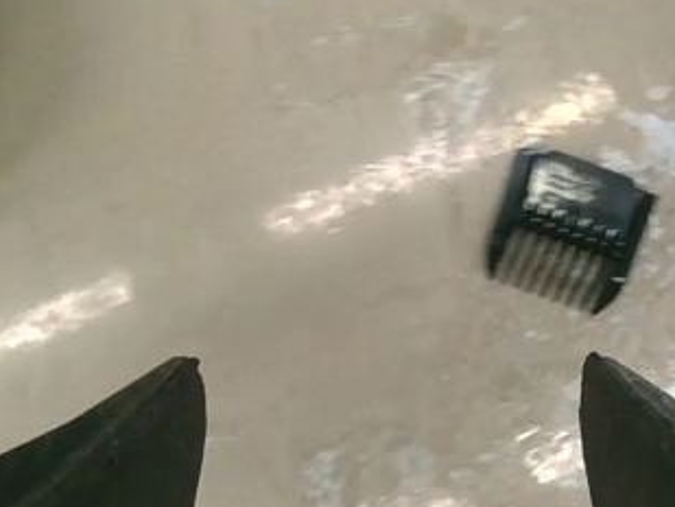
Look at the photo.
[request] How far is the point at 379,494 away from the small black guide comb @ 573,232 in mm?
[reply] The distance is about 114 mm.
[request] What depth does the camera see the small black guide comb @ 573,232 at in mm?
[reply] Around 289 mm.
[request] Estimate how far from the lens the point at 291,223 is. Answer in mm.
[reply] Around 301 mm.
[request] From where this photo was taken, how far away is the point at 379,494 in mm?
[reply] Looks like 302 mm.
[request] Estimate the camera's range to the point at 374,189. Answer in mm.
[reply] Estimated at 299 mm.
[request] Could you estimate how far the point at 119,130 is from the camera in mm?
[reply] The depth is 304 mm.
